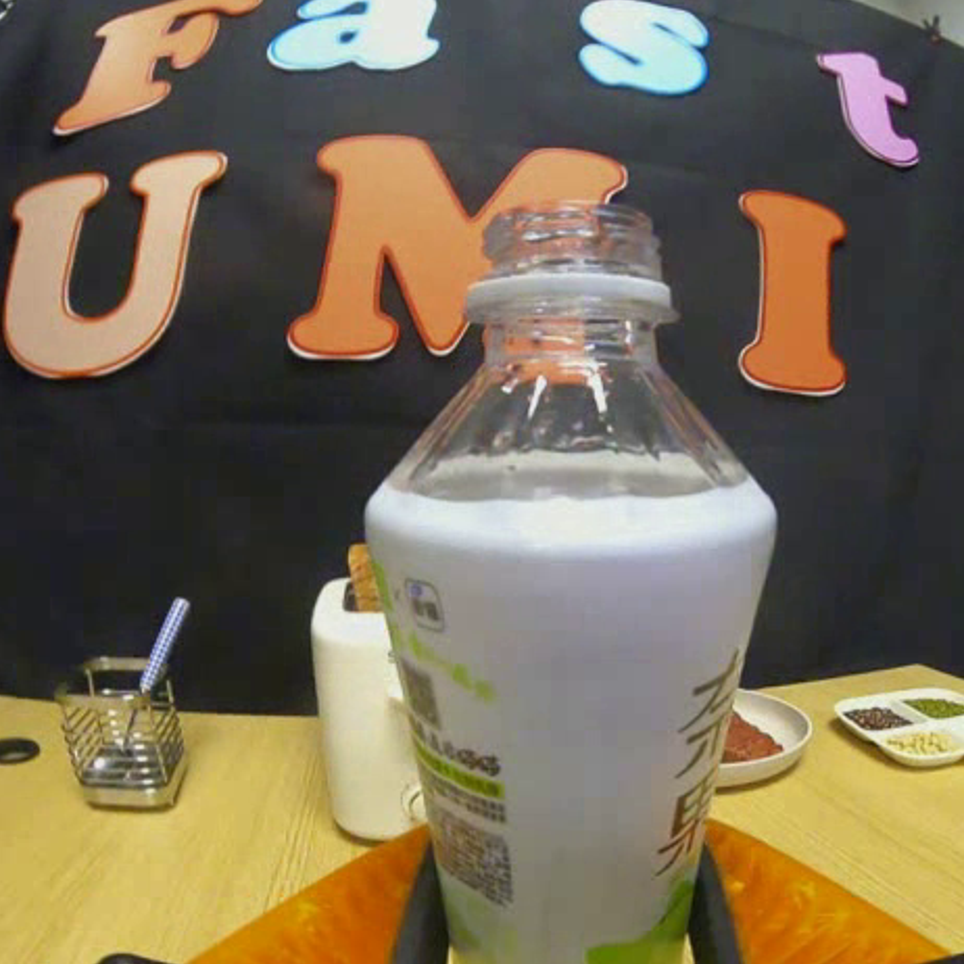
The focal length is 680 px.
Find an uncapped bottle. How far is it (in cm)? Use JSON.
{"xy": [568, 745], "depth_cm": 8.5}
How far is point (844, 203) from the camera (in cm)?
77.2
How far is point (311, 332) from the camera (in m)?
0.589
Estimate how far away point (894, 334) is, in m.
0.799
